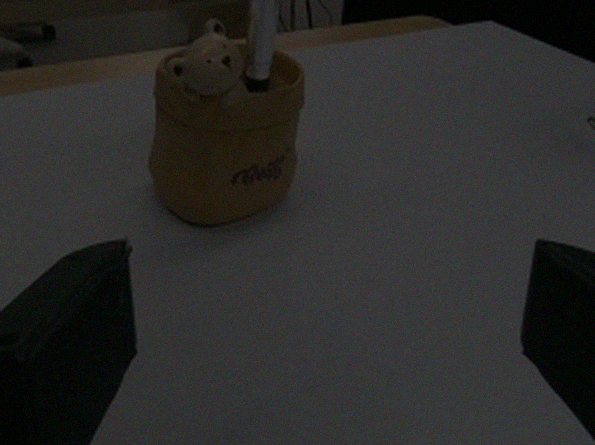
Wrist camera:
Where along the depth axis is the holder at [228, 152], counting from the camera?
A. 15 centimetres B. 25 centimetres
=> B.
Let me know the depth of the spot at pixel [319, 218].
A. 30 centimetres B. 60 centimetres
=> A.
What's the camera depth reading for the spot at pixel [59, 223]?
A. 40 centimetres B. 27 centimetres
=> B.
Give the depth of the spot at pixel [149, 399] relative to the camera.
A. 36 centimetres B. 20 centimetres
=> B.
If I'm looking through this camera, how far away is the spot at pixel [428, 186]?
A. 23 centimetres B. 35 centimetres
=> B.
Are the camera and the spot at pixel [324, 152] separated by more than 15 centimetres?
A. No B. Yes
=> B.
